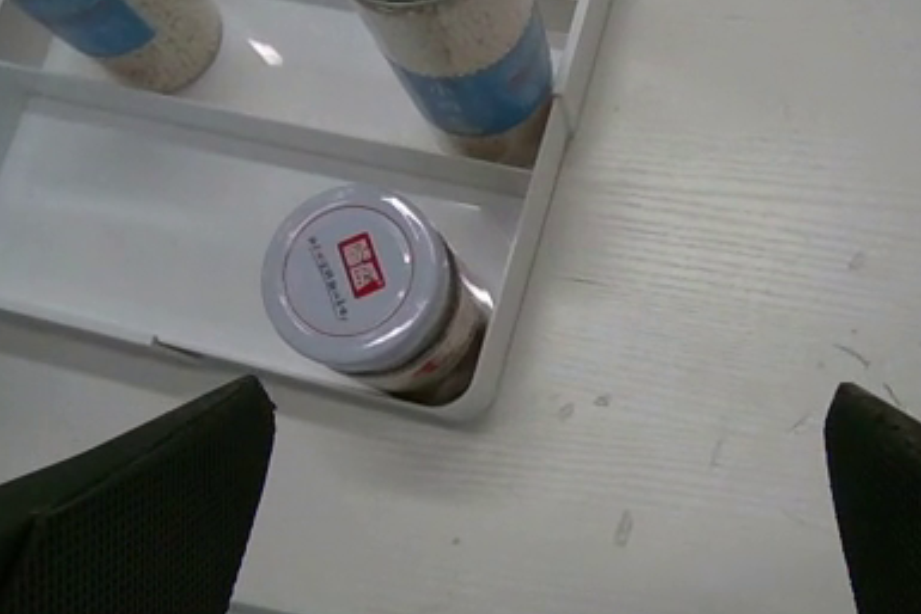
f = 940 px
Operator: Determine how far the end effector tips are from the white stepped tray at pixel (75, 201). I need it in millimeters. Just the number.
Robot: 369
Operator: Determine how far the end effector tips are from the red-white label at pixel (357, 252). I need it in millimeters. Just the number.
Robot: 175
